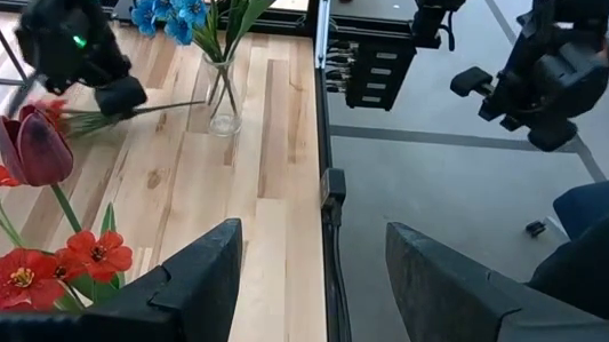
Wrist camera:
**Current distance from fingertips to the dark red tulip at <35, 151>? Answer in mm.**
Around 185 millimeters to the dark red tulip at <35, 151>.

